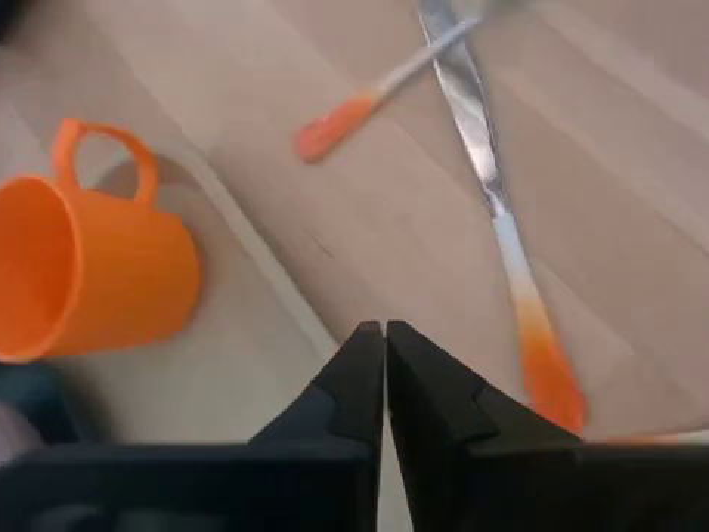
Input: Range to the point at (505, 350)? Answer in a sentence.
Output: By my estimate, the point at (505, 350) is 22.0 cm from the camera.
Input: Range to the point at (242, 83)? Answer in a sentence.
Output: By my estimate, the point at (242, 83) is 28.9 cm from the camera.
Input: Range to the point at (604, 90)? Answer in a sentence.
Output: By my estimate, the point at (604, 90) is 21.1 cm from the camera.
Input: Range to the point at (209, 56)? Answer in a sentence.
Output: By my estimate, the point at (209, 56) is 30.0 cm from the camera.
